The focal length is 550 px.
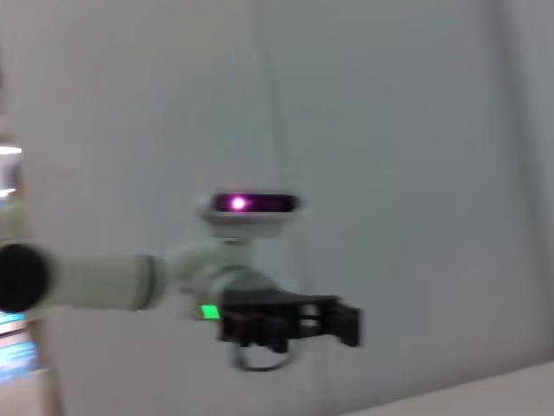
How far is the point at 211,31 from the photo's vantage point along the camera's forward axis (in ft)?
2.80

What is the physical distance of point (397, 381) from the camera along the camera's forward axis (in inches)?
32.87

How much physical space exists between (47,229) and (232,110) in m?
0.33

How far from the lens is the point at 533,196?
2.756 ft

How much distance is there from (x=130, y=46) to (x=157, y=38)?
4.3cm

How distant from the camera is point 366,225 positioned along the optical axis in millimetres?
840

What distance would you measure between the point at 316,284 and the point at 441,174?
0.26 meters

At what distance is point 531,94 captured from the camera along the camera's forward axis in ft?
2.67

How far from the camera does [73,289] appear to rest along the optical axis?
523 mm

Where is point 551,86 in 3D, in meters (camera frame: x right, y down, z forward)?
(0.383, -0.169, 0.766)

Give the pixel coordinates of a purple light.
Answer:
[238, 202]

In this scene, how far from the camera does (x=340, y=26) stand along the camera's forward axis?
851mm

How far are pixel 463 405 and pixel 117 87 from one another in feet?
2.24

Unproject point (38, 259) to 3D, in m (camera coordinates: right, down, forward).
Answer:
(-0.215, 0.046, 0.506)

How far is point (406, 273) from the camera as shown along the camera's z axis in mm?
838
